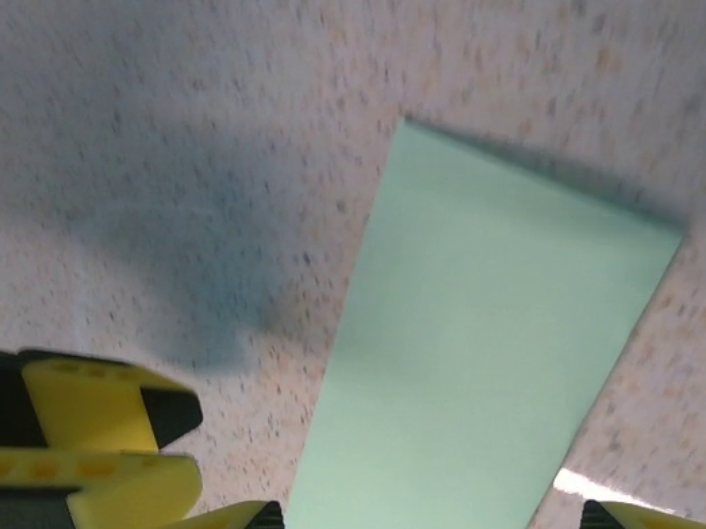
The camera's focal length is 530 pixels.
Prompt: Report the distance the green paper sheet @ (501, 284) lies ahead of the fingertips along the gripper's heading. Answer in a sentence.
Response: Projected onto the approach axis, the distance from the fingertips to the green paper sheet @ (501, 284) comes to 3.4 in.

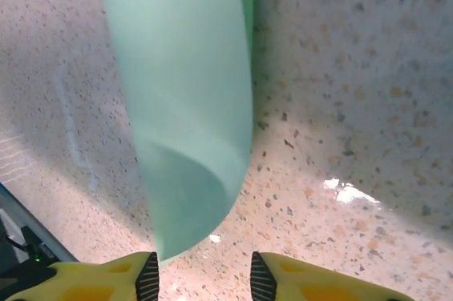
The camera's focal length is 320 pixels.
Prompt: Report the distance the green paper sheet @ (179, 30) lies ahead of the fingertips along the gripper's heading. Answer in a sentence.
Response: Projected onto the approach axis, the distance from the fingertips to the green paper sheet @ (179, 30) comes to 2.8 in.

